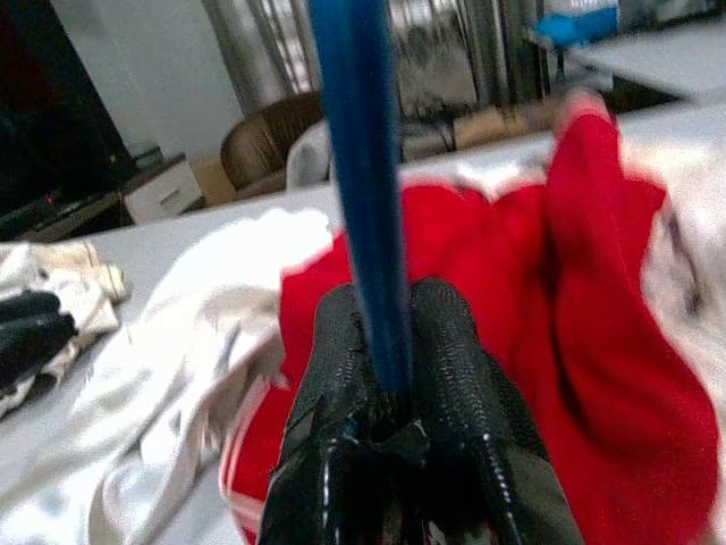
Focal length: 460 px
[request] Straight-line distance, the point at x=7, y=286 to the point at x=319, y=412?
[A] 20.4 inches
[B] 41.0 inches
[C] 5.0 inches
[D] 10.1 inches
[reply] A
[request] Quick one: depth of the point at x=436, y=303?
[A] 3.1 inches
[B] 12.9 inches
[C] 6.3 inches
[D] 1.5 inches
[reply] A
[request] From where this photo was taken, how far away is the point at x=146, y=323?
[A] 3.4 inches
[B] 16.1 inches
[C] 7.4 inches
[reply] B
[request] Which is closer to where the photo was taken from, the point at x=7, y=286 or the point at x=448, y=345?
[A] the point at x=448, y=345
[B] the point at x=7, y=286
[reply] A
[request] Say the depth of the point at x=693, y=286.
[A] 9.0 inches
[B] 2.4 inches
[C] 4.7 inches
[reply] A
[request] The point at x=439, y=315 is how far from the camera?
[A] 5.2 inches
[B] 3.0 inches
[reply] B
[request] Is distance camera to the point at x=319, y=412 smaller than 5 inches?
[A] Yes
[B] No
[reply] A
[request] How far do you reckon the point at x=439, y=315 is from the point at x=146, y=323?
[A] 6.9 inches
[B] 10.3 inches
[C] 15.6 inches
[D] 23.5 inches
[reply] C
